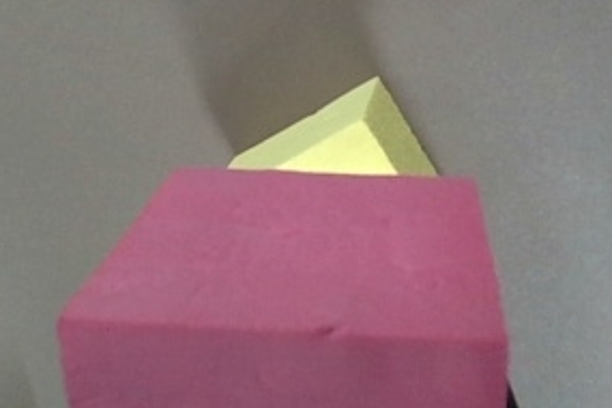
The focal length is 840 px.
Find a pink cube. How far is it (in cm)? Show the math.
Position in the image: (284, 351)
Opposite edges: (69, 395), (505, 395)
Size in the image = 505 − 69 = 436 px
Physical size ≈ 6.1 cm
Depth = focal length × physical size / size in the image = 840 × 6.1 / 436 = 11.8 cm
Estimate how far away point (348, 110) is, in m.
0.265
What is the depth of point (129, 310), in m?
0.116
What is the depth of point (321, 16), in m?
0.295
